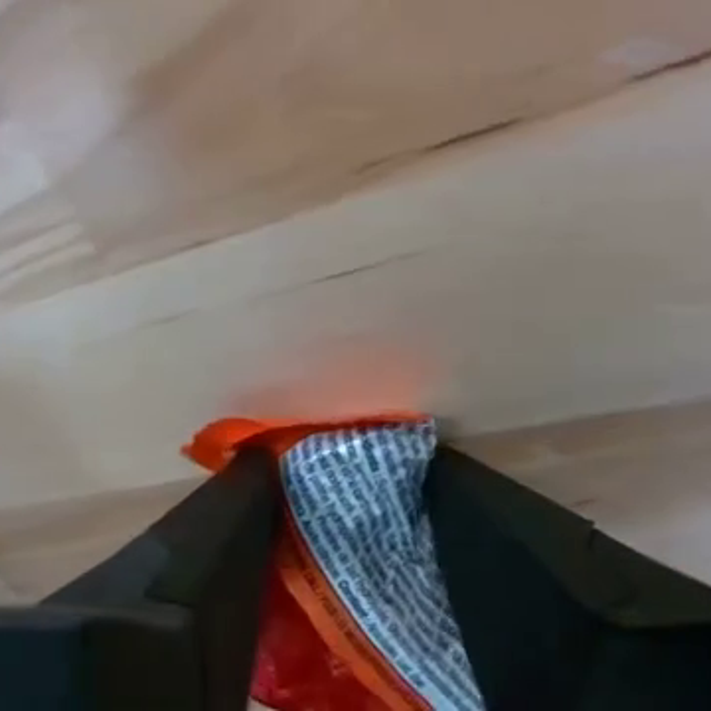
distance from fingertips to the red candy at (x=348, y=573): 1.7 centimetres
